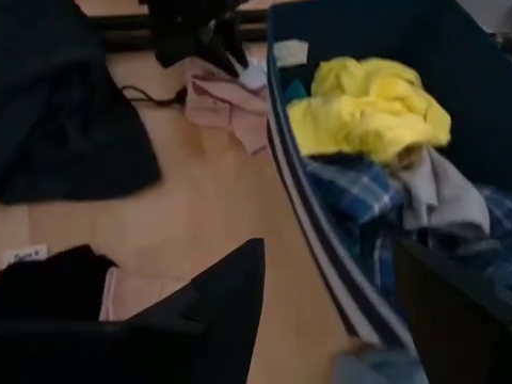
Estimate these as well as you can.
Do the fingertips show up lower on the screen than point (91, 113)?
Yes.
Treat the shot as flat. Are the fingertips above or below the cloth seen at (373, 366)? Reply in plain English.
In the shot, the fingertips are above the cloth seen at (373, 366).
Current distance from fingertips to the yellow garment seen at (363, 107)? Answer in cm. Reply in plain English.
The straight-line distance between the gripper tips and the yellow garment seen at (363, 107) is 35.8 cm.
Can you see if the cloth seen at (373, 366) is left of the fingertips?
No.
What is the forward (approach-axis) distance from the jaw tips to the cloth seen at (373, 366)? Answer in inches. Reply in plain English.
Depth-wise, along the approach, the cloth seen at (373, 366) lies in front of the fingers by 8.5 in.
